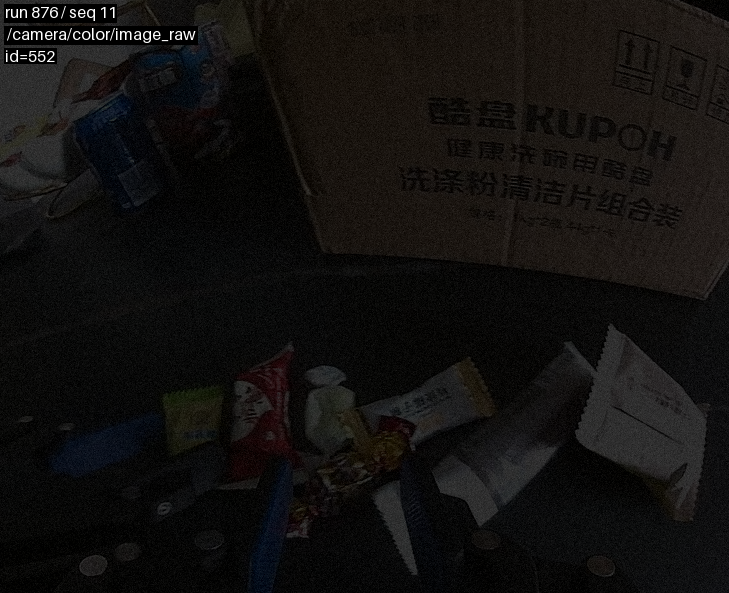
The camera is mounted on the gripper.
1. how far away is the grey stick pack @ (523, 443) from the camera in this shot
It's about 4.9 inches away.
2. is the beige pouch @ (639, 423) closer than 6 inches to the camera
Yes.
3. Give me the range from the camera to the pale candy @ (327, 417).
Roughly 5.9 inches.
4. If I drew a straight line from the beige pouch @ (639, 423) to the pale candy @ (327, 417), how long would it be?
roughly 4.7 inches
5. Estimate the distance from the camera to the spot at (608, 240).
Close to 6.5 inches.
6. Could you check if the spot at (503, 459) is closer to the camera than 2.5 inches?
No.
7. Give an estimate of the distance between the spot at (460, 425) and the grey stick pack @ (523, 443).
They're about 1.1 inches apart.
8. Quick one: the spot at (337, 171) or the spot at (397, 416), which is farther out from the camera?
The spot at (337, 171) is more distant.
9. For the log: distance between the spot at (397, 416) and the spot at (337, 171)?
4.4 inches or so.
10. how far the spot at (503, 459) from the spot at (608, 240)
~4.6 inches
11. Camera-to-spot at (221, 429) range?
Somewhere near 6.0 inches.
